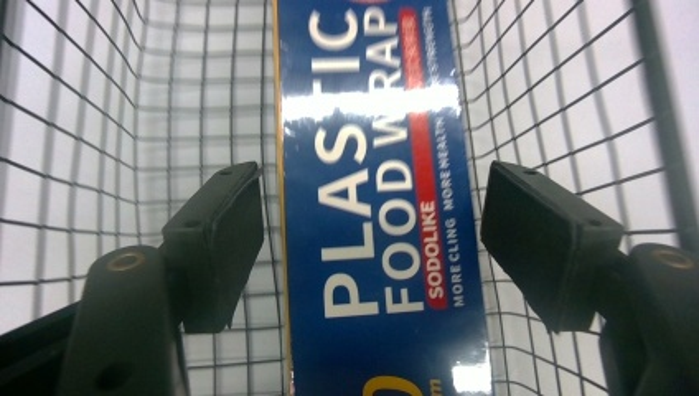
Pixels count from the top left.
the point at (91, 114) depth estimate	15.0 centimetres.
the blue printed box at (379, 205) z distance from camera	9.4 centimetres.
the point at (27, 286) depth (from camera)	13.7 centimetres.
